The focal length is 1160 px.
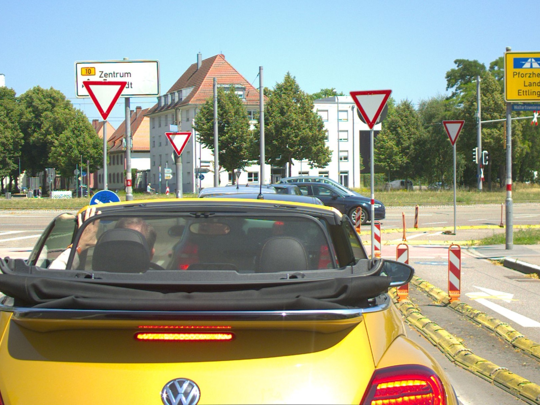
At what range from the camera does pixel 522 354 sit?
10449 mm

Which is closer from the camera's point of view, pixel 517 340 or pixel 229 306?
pixel 229 306

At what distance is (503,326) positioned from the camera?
1207 centimetres

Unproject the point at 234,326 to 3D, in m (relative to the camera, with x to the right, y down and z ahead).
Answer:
(-0.11, 0.38, 3.55)

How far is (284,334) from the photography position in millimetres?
3347

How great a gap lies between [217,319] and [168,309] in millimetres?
160

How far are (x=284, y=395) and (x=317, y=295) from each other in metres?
0.51

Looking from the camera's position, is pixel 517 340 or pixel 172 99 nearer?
pixel 517 340

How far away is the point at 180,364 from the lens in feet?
11.2

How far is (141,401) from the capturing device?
3376 millimetres

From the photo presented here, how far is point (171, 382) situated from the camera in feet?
11.1

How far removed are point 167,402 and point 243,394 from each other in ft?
0.72

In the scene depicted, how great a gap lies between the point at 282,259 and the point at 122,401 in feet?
4.62

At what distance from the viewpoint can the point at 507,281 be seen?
1851cm

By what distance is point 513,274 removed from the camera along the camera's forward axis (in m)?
19.9

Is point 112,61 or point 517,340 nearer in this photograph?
point 517,340

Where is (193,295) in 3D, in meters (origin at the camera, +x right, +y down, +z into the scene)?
(-0.25, 0.30, 3.79)

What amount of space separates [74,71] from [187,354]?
881 inches

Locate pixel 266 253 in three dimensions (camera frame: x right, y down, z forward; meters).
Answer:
(-0.01, 0.20, 4.62)

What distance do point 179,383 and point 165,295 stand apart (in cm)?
46

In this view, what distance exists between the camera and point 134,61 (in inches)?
1001

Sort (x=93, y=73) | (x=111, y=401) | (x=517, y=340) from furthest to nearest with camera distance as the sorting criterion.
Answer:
(x=93, y=73), (x=517, y=340), (x=111, y=401)

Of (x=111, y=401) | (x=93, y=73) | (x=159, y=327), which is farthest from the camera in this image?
(x=93, y=73)
